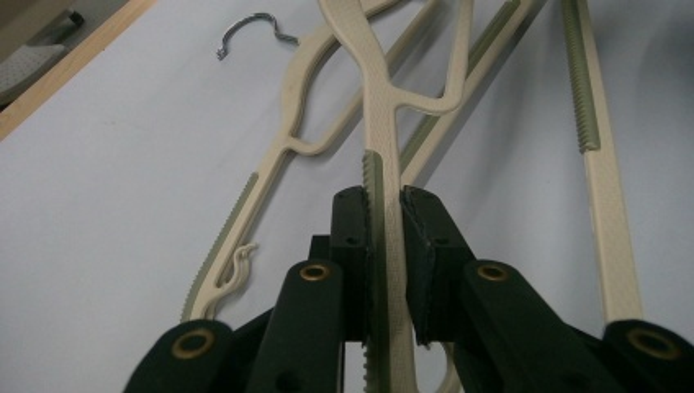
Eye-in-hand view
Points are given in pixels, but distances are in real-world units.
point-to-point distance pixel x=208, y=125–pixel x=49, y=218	131mm
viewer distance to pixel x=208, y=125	250mm
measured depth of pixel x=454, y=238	76mm
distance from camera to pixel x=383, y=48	239mm
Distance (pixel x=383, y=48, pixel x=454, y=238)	196mm
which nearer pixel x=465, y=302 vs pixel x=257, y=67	Pixel x=465, y=302
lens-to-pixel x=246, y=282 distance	187mm
